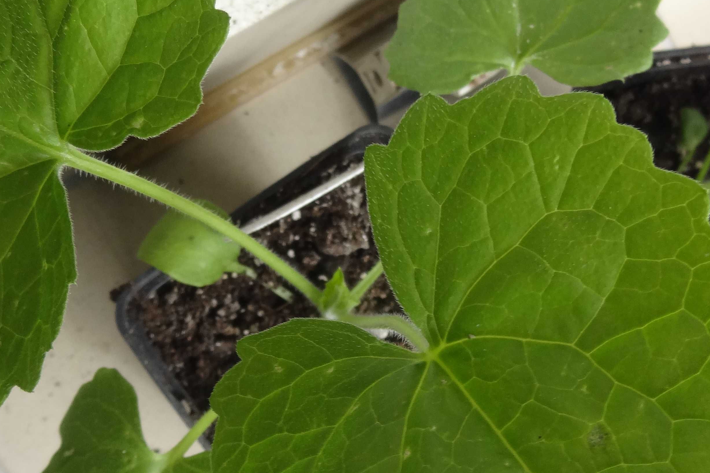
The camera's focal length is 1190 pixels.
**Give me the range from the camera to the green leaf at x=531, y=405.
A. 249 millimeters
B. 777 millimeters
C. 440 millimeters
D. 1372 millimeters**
A.

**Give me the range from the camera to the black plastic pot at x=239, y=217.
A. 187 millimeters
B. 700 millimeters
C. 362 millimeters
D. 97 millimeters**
C.

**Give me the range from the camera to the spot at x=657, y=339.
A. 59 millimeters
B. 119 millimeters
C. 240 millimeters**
C.

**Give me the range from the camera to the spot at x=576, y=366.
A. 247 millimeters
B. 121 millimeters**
A.

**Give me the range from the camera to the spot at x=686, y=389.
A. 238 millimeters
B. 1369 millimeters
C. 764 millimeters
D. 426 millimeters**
A.

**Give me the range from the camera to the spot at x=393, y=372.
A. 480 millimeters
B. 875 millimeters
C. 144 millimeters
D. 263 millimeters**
D.

